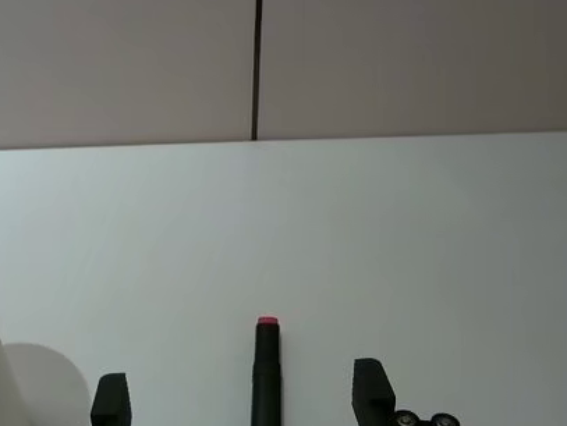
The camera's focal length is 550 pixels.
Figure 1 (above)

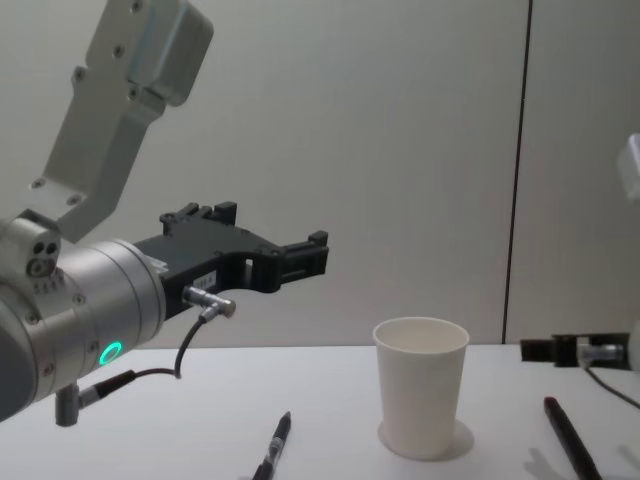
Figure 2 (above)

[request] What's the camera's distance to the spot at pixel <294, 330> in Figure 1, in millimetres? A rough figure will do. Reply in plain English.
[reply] Relative to the camera, the spot at pixel <294, 330> in Figure 1 sits at a depth of 359 millimeters.
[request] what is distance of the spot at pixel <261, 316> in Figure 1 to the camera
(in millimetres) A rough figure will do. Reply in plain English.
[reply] Along the camera's viewing axis, the spot at pixel <261, 316> in Figure 1 is 364 millimeters out.
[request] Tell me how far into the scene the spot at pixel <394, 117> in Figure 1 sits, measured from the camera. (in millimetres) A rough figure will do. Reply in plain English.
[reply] The z-distance from the camera to the spot at pixel <394, 117> in Figure 1 is 445 millimeters.
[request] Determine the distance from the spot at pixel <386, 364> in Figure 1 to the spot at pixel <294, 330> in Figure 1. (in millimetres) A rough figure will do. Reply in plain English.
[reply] The distance separating the spot at pixel <386, 364> in Figure 1 and the spot at pixel <294, 330> in Figure 1 is roughly 61 millimeters.
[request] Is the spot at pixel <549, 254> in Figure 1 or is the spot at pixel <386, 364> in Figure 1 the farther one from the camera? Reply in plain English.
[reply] Of the spot at pixel <549, 254> in Figure 1 and the spot at pixel <386, 364> in Figure 1, the more remote from the camera is the spot at pixel <549, 254> in Figure 1.
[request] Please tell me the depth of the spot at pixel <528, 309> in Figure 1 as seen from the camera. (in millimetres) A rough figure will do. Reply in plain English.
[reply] Looking through the camera, the spot at pixel <528, 309> in Figure 1 is about 385 millimeters away.
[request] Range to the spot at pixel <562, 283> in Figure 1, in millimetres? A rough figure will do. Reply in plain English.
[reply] In camera coordinates, the spot at pixel <562, 283> in Figure 1 has a depth of 401 millimeters.
